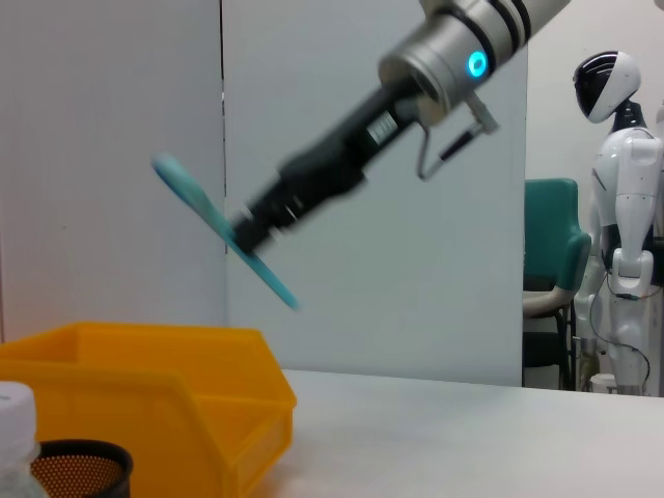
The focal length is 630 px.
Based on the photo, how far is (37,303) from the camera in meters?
0.551

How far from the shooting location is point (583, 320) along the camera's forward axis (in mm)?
2290

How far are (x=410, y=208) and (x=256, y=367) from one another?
1.169 ft

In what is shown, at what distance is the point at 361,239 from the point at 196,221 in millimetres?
216

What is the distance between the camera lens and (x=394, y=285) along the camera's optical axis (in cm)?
83.0

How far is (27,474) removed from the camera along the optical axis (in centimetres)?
18.2

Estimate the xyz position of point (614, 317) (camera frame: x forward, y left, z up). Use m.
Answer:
(1.738, -0.788, -0.181)

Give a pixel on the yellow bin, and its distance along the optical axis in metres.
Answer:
[157, 398], 0.425 metres

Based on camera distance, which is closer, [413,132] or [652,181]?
[413,132]

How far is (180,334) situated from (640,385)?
154.9 cm

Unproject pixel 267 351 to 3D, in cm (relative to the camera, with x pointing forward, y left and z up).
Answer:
(54.4, 5.0, -8.6)

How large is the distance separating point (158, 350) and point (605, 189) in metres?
1.724

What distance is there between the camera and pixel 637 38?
7.506 ft

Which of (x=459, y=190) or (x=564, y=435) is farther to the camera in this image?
(x=459, y=190)

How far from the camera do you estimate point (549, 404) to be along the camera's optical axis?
715 mm

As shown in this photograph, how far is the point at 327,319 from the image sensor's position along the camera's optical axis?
85.9 cm

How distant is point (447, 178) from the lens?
31.50 inches

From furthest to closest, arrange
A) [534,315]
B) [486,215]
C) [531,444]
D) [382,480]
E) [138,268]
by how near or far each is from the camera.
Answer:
[534,315]
[486,215]
[138,268]
[531,444]
[382,480]
